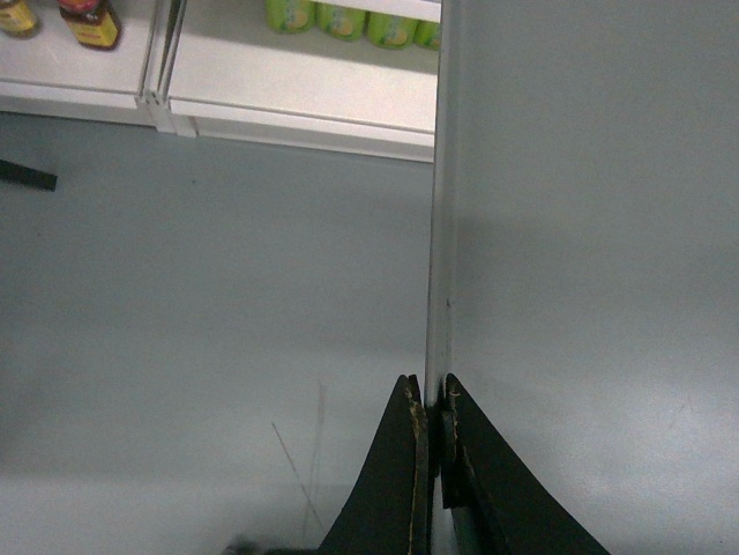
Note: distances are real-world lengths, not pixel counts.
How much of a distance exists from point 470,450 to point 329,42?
0.98 meters

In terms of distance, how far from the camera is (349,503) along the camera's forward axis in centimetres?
6.5

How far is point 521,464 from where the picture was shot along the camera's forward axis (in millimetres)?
74

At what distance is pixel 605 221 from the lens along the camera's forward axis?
0.12 meters

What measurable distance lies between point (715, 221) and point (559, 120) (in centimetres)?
5.2

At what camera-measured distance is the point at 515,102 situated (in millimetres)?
124

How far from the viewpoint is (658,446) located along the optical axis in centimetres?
10.9

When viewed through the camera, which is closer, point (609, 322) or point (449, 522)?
point (449, 522)

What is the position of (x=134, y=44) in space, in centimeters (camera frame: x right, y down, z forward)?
(-44.7, -43.8, 83.4)

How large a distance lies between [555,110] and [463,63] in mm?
29

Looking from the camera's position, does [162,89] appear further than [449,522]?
Yes

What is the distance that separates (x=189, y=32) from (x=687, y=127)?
0.94m

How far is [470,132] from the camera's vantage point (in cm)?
11.9

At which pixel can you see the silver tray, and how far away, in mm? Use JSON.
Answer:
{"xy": [589, 231], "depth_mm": 120}

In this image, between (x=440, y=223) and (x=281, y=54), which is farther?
(x=281, y=54)

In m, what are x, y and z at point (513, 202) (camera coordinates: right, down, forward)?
(0.033, -0.021, 0.116)

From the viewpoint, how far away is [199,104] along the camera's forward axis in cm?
85.5

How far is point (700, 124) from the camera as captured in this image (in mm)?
133
